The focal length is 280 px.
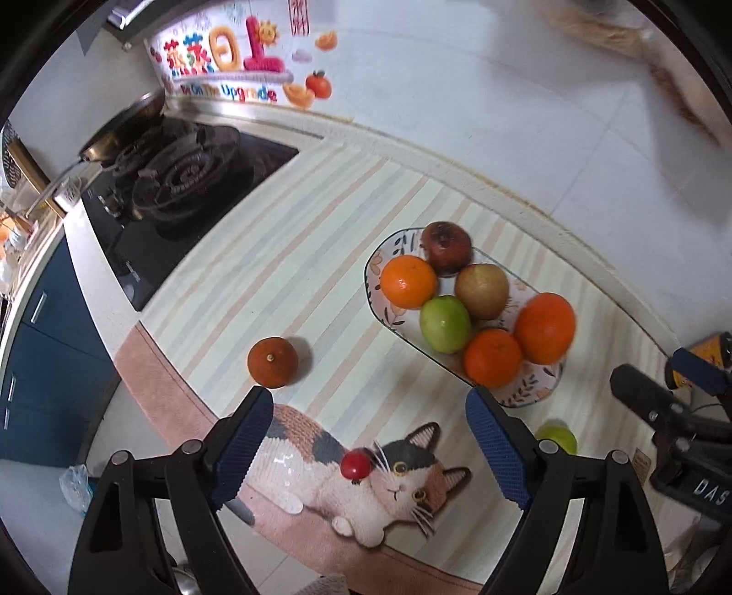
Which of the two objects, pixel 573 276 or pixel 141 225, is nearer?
pixel 573 276

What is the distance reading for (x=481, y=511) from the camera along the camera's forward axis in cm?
24.5

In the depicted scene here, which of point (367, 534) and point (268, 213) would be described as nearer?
point (367, 534)

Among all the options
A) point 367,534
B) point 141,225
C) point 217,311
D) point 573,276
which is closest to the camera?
point 367,534

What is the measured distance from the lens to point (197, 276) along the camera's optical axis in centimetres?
35.6

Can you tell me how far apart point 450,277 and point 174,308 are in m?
0.388

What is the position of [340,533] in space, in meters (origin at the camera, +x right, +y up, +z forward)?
(-0.031, -0.246, 0.238)

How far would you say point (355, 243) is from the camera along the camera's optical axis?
37.6cm

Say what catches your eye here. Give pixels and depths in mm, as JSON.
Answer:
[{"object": "stove", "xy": [174, 183], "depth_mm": 411}, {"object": "cat-print mat", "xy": [366, 476], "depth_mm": 251}, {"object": "dark tangerine", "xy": [272, 363], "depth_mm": 260}]

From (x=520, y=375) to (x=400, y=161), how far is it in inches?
15.14

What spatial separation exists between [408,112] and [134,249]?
531 millimetres

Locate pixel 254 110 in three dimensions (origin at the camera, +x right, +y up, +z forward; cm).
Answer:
(-26.7, 47.2, 49.8)

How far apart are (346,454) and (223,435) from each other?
231 mm

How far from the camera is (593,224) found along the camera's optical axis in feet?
0.985

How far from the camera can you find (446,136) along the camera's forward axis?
13.88 inches

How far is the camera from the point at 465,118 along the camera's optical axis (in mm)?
307

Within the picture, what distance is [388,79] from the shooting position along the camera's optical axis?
312 mm

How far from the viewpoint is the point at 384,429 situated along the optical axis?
11.29 inches
